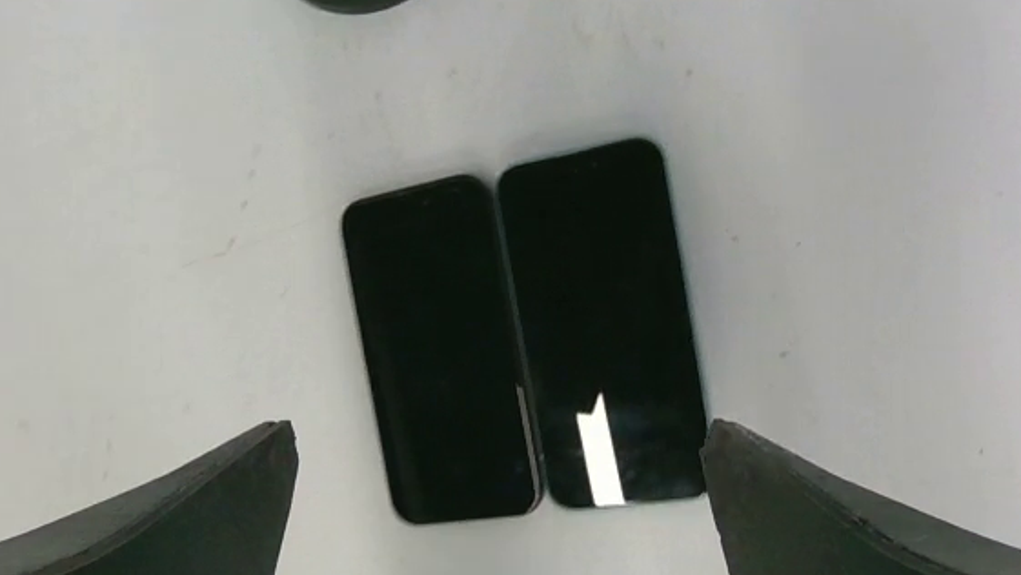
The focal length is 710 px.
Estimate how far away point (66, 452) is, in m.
0.374
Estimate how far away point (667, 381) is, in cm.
28.2
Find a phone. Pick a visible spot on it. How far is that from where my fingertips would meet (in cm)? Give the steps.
Where the fingertips would meet: pixel (497, 437), depth ≈ 14.9 cm
Phone: pixel (590, 232), depth ≈ 28.5 cm
Ahead = object depth − fingertip depth = 28.5 − 14.9 = 13.6 cm
Right of the fingertips ≈ 3.6 cm
Down from the fingertips ≈ -6.7 cm
Total distance = √(ahead² + right² + down²) = √(13.6² + 3.6² + (-6.7)²) = 15.6 cm
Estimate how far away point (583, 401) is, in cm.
29.1
